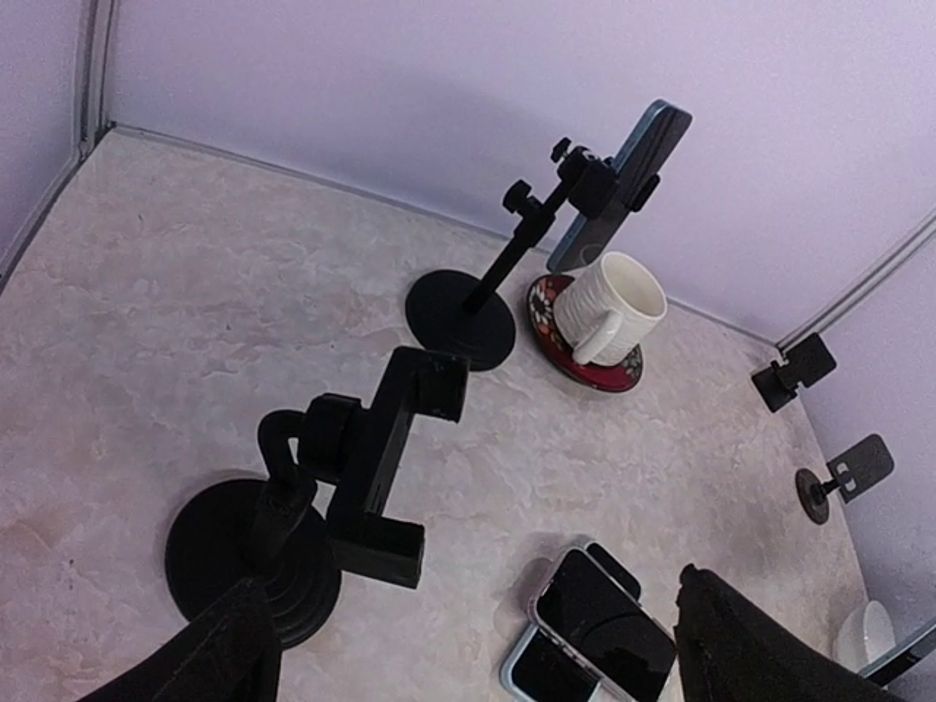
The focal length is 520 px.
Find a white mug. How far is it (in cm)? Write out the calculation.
Position in the image: (612, 306)
Opposite edges: (577, 279), (637, 343)
Apparent size = sqrt((637 - 577)^2 + (343 - 279)^2) = 88 px
True size: about 9.1 cm
Distance = focal length * true size / apparent size = 520 * 9.1 / 88 = 53.8 cm
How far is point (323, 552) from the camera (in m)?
0.30
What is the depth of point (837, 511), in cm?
67.2
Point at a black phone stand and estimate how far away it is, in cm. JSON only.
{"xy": [457, 310], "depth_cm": 48.2}
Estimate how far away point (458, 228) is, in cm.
58.6
